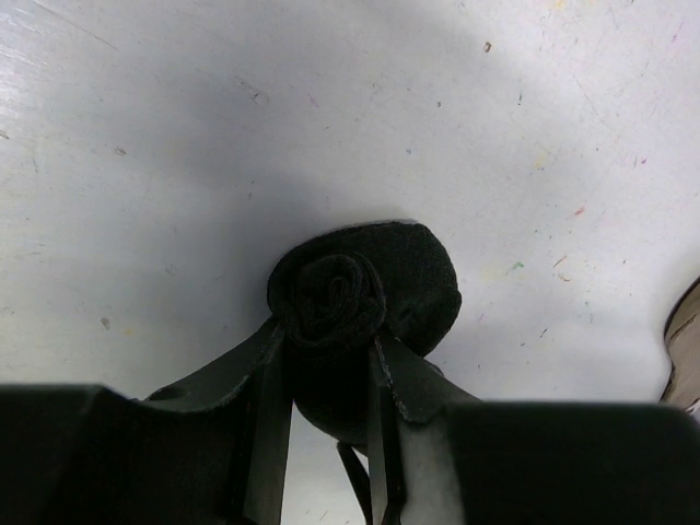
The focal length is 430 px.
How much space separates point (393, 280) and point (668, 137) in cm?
16.4

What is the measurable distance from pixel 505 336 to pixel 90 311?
193 mm

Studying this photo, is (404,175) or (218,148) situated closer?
(218,148)

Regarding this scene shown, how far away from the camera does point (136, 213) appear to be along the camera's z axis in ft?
0.365

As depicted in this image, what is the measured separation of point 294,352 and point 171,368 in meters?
0.046

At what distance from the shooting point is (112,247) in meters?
0.113

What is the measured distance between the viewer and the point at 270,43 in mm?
105

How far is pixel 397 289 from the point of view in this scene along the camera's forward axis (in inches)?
5.77

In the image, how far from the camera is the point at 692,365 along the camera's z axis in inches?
15.39

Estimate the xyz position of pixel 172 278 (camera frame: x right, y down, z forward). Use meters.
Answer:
(-0.052, 0.004, 0.125)

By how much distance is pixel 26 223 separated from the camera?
101 mm

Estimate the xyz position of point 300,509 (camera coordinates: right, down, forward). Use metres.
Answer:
(-0.025, 0.129, 0.224)

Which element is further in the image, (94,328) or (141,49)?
(94,328)

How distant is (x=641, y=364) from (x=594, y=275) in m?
0.173

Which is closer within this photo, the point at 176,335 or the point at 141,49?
the point at 141,49

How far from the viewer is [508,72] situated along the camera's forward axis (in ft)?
0.464

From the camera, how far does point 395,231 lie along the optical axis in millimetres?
147

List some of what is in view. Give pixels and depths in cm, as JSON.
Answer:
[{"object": "charcoal-black sock", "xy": [334, 286], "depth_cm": 13.1}]
